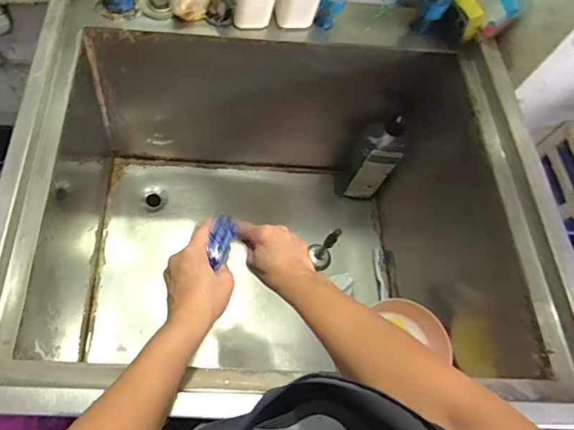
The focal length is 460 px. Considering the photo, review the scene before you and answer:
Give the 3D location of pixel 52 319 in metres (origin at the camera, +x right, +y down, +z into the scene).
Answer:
(-0.328, 0.146, 0.599)

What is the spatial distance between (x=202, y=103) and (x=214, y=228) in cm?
65.0

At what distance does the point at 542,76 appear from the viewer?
78.1cm

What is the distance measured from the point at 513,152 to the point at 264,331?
1.735 feet

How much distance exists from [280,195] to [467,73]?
476 mm

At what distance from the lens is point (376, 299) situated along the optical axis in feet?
3.336

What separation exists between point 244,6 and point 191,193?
474 millimetres

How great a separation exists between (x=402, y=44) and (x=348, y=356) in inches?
23.35

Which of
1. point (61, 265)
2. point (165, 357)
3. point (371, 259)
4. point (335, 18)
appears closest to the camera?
point (165, 357)

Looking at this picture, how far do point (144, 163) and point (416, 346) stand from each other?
0.788 m

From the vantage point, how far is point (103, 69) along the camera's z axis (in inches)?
31.15

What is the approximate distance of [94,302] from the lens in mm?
876

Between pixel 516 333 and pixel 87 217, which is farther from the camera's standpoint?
pixel 87 217

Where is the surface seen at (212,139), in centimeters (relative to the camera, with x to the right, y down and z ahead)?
(-19.0, -18.9, 112.3)

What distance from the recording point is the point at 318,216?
1.133 metres

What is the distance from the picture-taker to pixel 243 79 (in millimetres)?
1050

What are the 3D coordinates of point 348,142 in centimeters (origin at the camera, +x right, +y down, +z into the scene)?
(12.5, -16.0, 103.6)

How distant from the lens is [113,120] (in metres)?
0.910

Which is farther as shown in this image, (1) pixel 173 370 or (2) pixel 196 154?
(2) pixel 196 154

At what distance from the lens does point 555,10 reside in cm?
73.1

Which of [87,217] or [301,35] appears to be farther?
[87,217]

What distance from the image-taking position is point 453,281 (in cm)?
105.4

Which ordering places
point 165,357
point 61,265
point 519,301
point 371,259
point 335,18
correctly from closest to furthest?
1. point 165,357
2. point 519,301
3. point 335,18
4. point 61,265
5. point 371,259
